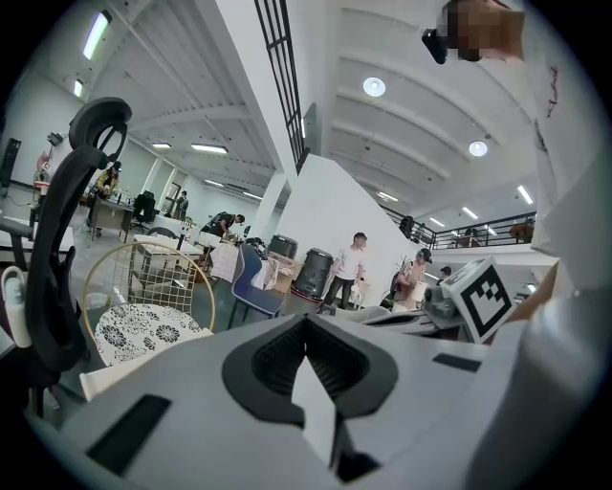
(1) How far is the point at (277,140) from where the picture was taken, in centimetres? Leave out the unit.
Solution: 212.0
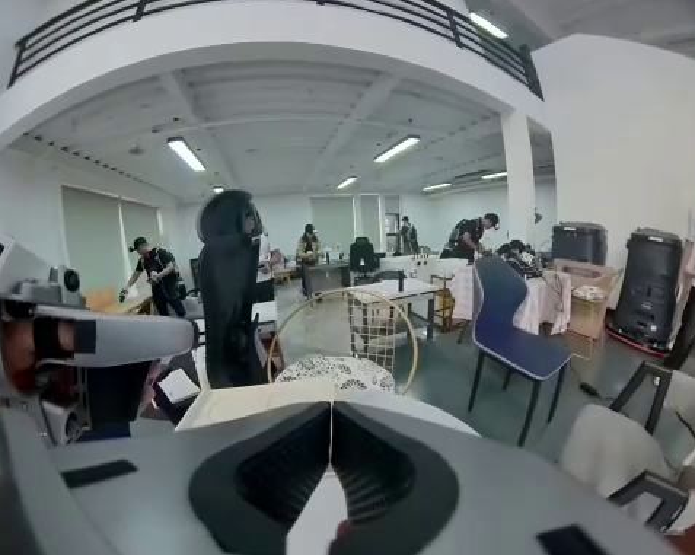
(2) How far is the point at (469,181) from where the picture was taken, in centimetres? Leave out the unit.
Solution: 489.4
